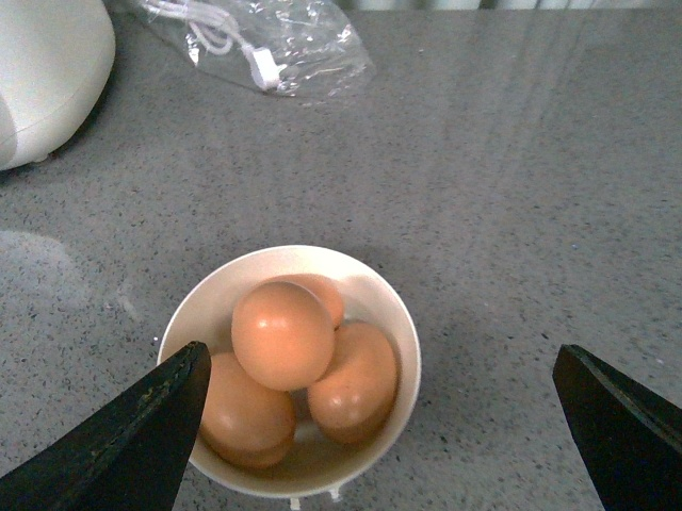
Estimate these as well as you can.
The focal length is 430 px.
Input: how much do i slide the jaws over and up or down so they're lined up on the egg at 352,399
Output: left 0.1 inches and down 2.9 inches
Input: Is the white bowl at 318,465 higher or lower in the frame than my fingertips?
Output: lower
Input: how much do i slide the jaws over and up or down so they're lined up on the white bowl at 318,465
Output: left 0.7 inches and down 3.9 inches
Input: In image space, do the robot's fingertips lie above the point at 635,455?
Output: yes
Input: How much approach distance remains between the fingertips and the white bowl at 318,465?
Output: ~1.5 inches
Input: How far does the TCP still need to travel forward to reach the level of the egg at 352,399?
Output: ~2.0 inches
